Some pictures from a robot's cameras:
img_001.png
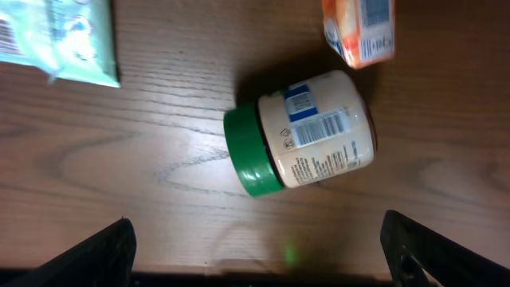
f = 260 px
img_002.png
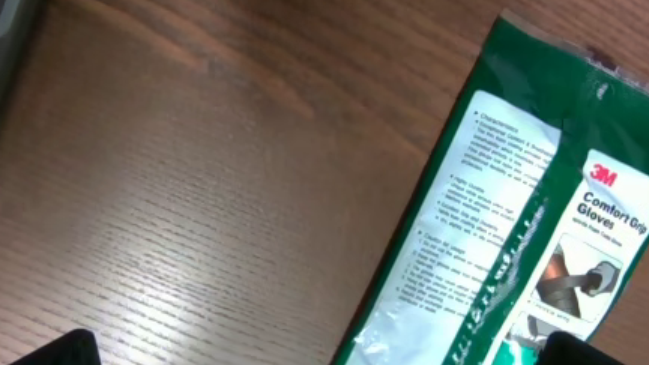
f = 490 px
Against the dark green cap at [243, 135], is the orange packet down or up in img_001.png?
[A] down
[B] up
B

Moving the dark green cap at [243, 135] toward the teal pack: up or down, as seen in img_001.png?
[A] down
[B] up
B

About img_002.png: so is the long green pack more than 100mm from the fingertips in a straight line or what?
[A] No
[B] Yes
B

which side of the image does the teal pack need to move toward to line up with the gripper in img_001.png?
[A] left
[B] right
B

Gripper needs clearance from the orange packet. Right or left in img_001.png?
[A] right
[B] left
B

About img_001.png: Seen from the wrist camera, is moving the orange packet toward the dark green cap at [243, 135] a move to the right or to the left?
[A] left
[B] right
A

